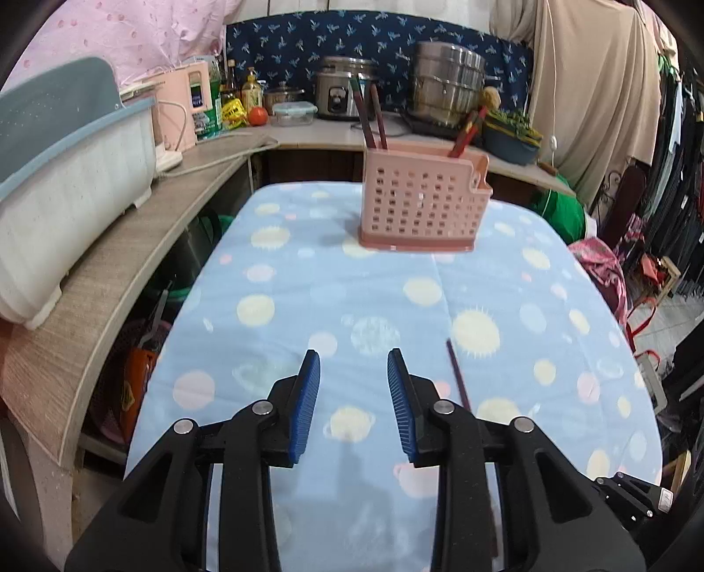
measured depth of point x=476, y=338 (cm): 28
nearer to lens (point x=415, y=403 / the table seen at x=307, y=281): point x=415, y=403
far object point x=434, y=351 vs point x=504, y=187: point x=504, y=187
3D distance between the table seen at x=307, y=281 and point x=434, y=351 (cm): 17
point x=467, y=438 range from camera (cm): 6
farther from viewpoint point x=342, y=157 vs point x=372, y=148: point x=342, y=157
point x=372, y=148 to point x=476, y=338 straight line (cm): 25
